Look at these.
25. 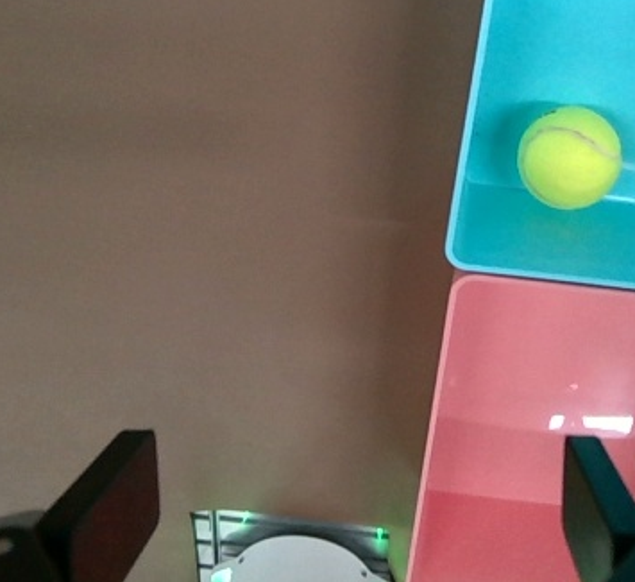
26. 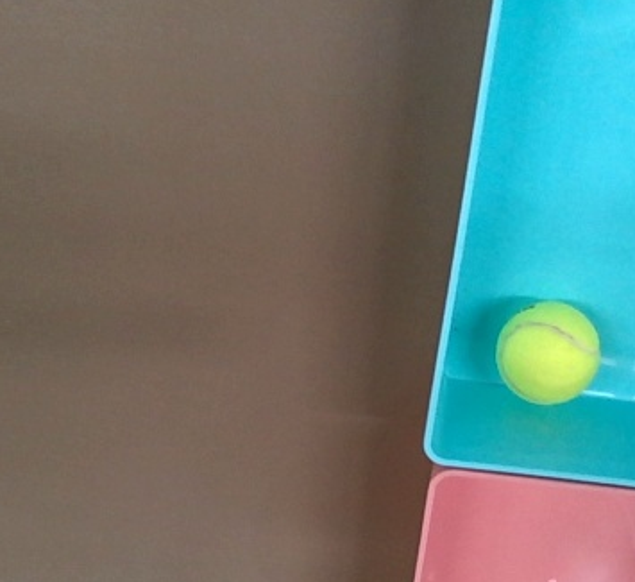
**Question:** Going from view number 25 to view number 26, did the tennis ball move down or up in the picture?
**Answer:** down

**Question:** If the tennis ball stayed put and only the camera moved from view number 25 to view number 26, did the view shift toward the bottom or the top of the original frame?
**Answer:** the top

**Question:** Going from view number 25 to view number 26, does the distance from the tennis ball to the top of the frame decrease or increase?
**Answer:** increase

